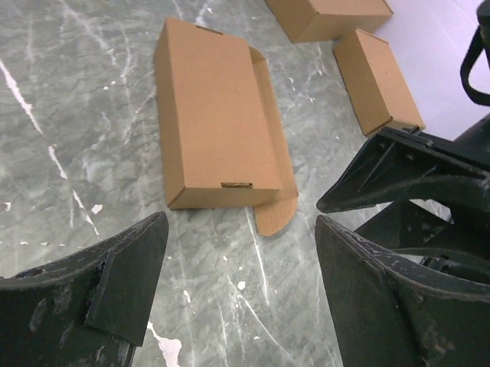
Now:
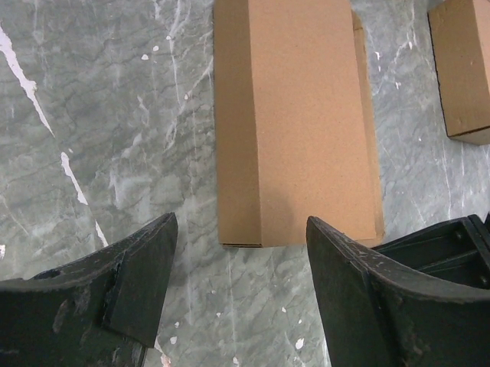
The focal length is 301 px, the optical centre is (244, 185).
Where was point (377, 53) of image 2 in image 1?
[291, 79]
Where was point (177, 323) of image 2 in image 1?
hidden
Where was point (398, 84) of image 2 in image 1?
[312, 99]
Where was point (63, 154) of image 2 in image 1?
[50, 147]
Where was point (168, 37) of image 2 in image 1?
[121, 75]
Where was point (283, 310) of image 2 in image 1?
[224, 258]
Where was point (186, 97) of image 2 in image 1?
[137, 111]
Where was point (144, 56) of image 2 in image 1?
[105, 87]
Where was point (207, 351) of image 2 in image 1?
[162, 283]
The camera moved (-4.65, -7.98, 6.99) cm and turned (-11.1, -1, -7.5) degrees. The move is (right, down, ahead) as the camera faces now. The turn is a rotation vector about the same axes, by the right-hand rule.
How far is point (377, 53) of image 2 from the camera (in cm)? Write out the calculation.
Match in image 1: (291, 79)
Lens distortion: small
Corrected for the turn = (291, 79) rotated by (11.1, 1, 7.5) degrees = (320, 16)
Parallax in x = 320 - 377 = -57 px
Pixels from centre = 320 - 244 = 76 px
Depth = (focal length * move right - pixels from centre * move ahead) / parallax = (301 * (-4.65) - 76 * 6.99) / (-57) = (-1399.65 - 531.24) / (-57) = -1930.89 / (-57) = 33.9 cm
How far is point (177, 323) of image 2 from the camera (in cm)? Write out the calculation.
Match in image 1: hidden, so can't triangulate
Depth by eye ≈ 17.8 cm
